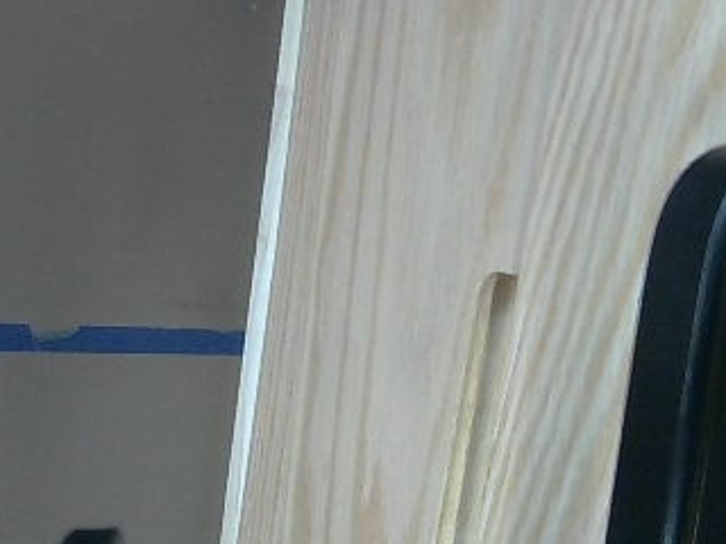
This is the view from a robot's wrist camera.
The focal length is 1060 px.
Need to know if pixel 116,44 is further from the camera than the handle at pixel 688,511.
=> Yes
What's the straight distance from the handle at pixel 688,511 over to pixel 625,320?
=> Around 60 mm
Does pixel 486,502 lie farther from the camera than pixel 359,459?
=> No
